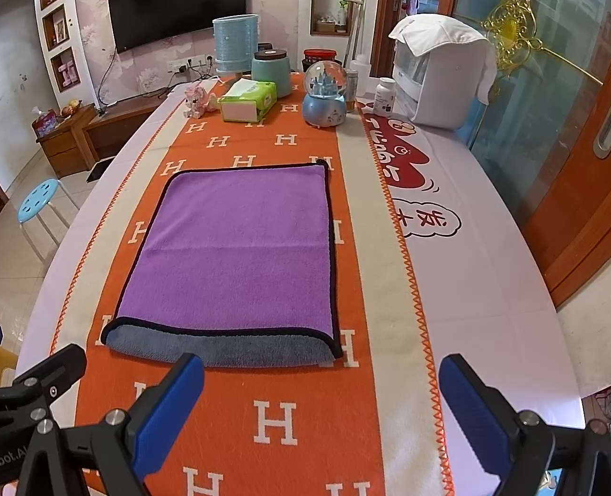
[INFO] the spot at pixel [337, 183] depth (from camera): 19.5 inches.
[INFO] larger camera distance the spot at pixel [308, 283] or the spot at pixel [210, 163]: The spot at pixel [210, 163].
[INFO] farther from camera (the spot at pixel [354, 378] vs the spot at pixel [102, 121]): The spot at pixel [102, 121].
